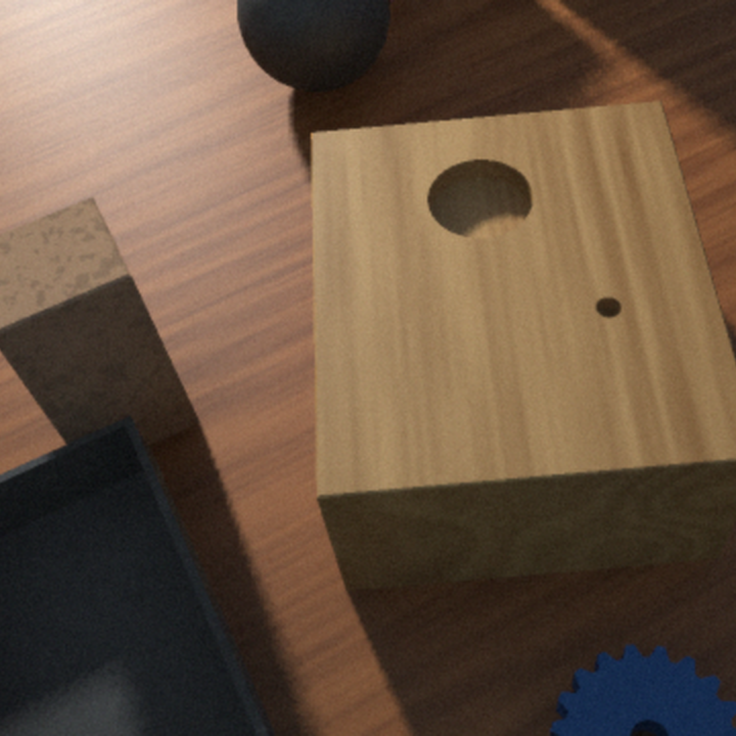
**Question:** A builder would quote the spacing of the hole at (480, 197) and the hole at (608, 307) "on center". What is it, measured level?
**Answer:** ~5.1 centimeters

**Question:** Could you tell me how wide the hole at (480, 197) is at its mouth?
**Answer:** ~2.9 centimeters

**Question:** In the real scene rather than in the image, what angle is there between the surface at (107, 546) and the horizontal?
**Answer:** ~0°

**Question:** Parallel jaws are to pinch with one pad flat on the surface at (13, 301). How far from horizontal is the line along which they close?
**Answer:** ~90°

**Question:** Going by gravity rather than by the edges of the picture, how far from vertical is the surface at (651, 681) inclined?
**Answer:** ~90°

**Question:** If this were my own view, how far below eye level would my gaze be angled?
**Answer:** ~56°

